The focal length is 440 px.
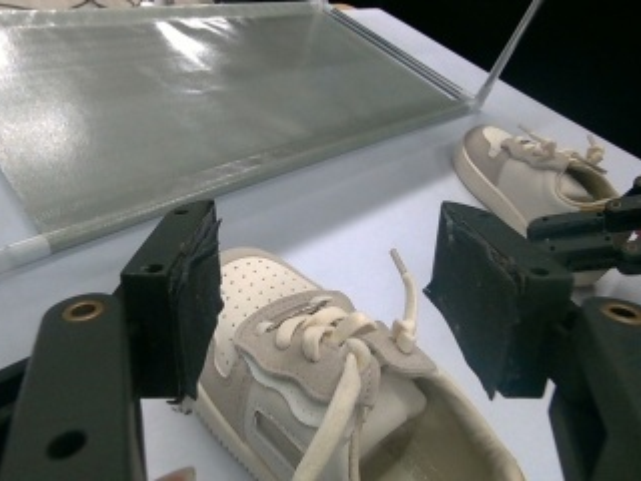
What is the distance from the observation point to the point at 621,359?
0.204 ft

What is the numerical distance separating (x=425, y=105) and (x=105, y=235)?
1.155 ft

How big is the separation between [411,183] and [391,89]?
16.0 cm

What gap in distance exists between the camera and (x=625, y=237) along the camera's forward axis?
0.817 feet

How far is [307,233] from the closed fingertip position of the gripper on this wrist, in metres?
0.170

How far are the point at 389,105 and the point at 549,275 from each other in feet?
1.277

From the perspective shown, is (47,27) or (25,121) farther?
(47,27)

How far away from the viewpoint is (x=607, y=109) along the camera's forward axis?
0.676m

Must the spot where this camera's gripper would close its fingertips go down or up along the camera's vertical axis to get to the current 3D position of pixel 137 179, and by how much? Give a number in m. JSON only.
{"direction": "up", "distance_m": 0.033}

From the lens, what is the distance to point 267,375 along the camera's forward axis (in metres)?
0.146

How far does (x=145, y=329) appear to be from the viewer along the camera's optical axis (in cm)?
7.6

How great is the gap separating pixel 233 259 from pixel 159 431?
0.077 metres

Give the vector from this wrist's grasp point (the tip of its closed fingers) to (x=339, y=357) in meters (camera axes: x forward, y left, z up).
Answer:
(0.031, -0.006, -0.042)

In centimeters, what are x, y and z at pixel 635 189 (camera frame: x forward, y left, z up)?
(25.9, -18.3, 3.0)

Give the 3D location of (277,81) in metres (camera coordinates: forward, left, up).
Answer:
(0.404, 0.041, 0.149)

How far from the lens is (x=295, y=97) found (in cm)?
39.3

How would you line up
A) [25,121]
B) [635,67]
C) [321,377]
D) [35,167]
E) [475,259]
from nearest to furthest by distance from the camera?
1. [475,259]
2. [321,377]
3. [35,167]
4. [25,121]
5. [635,67]

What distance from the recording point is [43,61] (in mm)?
322

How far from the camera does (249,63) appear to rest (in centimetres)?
41.4

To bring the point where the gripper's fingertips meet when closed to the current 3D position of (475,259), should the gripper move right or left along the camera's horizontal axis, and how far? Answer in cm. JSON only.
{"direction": "right", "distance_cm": 3.2}

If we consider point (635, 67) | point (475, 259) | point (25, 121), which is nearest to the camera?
point (475, 259)

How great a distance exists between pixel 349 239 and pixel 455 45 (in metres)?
0.610

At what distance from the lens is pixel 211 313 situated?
97 mm

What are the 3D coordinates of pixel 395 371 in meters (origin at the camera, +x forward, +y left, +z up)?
(0.144, -0.024, -0.043)

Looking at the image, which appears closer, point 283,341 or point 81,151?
point 283,341

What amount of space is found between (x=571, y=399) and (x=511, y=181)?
0.293m

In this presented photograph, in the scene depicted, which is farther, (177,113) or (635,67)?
(635,67)
